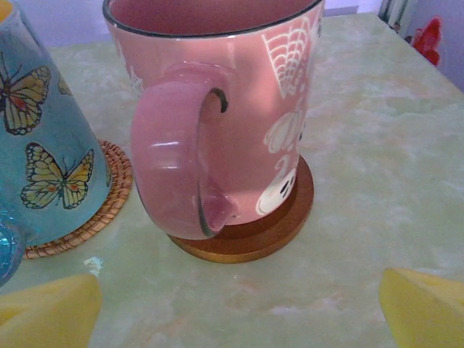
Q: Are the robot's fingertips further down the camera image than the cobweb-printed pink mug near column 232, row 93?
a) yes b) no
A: a
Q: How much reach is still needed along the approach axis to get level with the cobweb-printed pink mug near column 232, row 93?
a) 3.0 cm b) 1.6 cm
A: a
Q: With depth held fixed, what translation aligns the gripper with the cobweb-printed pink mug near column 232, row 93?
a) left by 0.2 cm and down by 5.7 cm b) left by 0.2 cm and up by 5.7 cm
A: b
